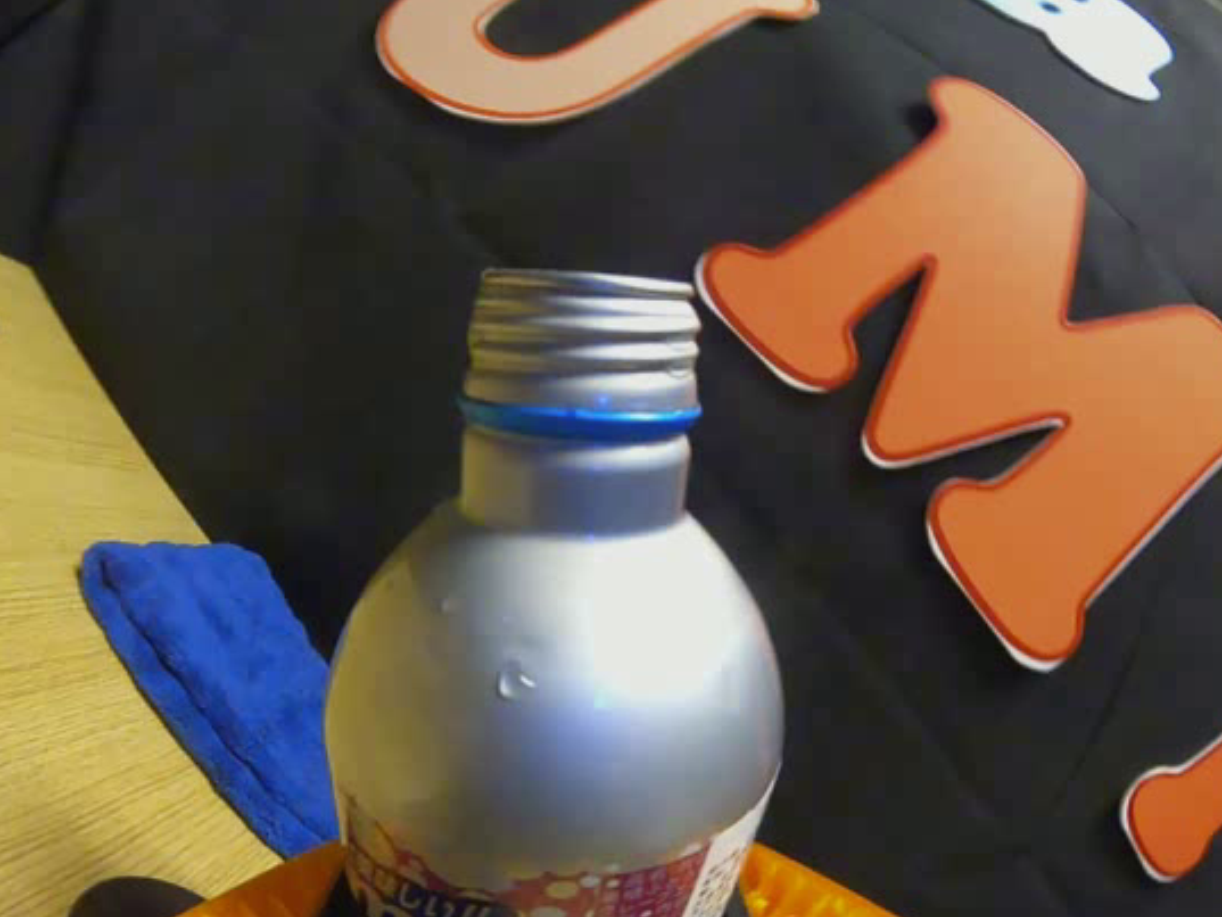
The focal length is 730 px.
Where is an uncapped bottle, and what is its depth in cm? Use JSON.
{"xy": [558, 713], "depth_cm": 7.6}
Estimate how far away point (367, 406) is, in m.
0.494
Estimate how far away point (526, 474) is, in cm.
8.1
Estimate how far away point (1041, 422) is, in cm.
37.5
